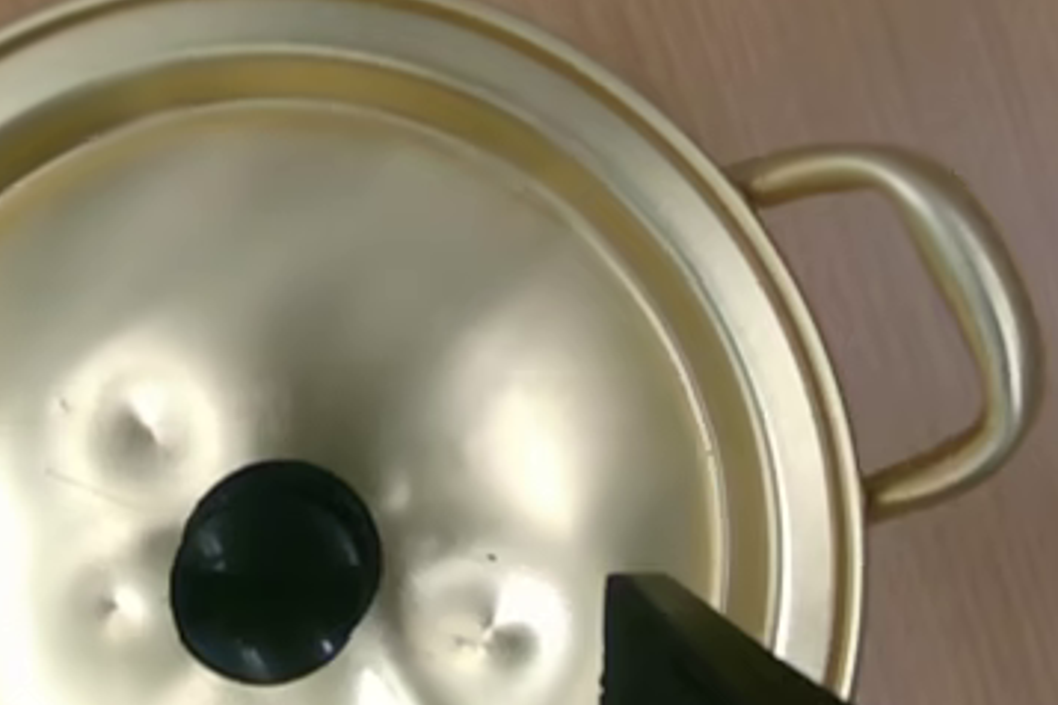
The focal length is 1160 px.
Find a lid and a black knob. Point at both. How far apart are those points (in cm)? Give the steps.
Lid: pixel (268, 327), depth ~ 17.7 cm
Black knob: pixel (280, 549), depth ~ 15.4 cm
Gap across the image ~ 3.0 cm
Depth gap = 17.7 - 15.4 = 2.3 cm
Total distance = sqrt(gap across the image**2 + depth gap**2) = sqrt(3.0**2 + 2.3**2) = 3.8 cm
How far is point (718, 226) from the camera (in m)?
0.171
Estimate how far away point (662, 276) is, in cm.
17.4
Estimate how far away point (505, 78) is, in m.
0.173
